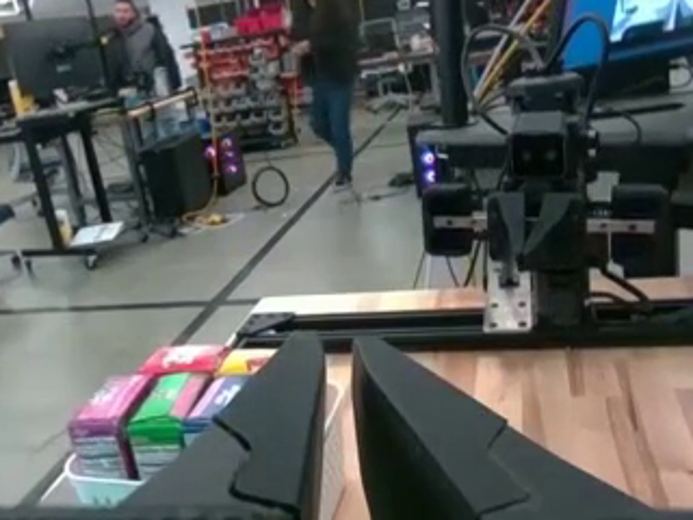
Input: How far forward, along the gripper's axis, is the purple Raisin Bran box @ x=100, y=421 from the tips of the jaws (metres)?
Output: 0.314 metres
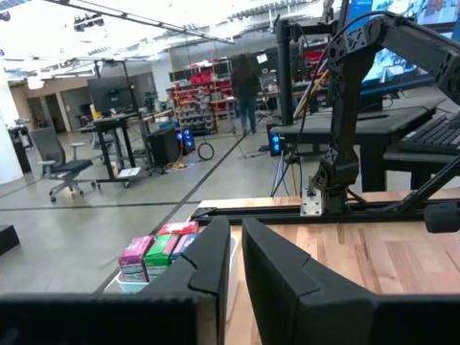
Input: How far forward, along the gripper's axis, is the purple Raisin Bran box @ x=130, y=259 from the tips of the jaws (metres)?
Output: 0.311 metres
